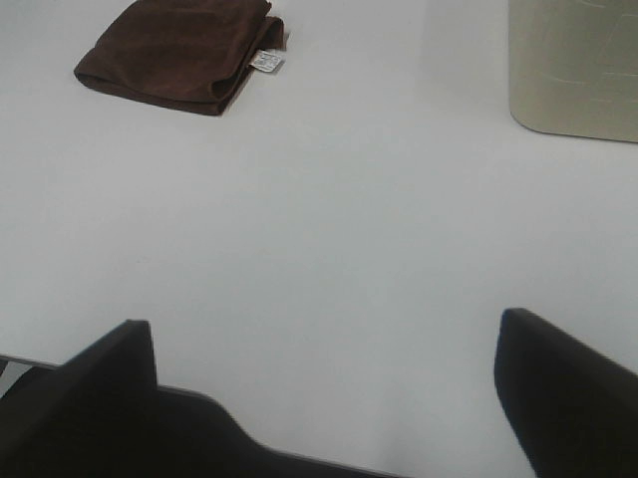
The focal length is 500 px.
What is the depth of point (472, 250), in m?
0.378
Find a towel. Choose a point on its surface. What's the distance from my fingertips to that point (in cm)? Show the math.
Where the fingertips would meet: at (319, 351), depth ~ 12.0 cm
Towel: at (180, 51), depth ~ 49.2 cm
Forward = object depth - fingertip depth = 49.2 - 12.0 = 37.2 cm
Right of the fingertips ~ -13.6 cm
Down from the fingertips ~ -19.9 cm
Straight-line distance = sqrt(forward**2 + right**2 + down**2) = sqrt(37.2**2 + (-13.6)**2 + (-19.9)**2) = 44.3 cm
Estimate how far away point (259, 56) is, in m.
0.500
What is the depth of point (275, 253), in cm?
38.4
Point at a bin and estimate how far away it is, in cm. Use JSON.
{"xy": [573, 65], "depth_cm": 35.2}
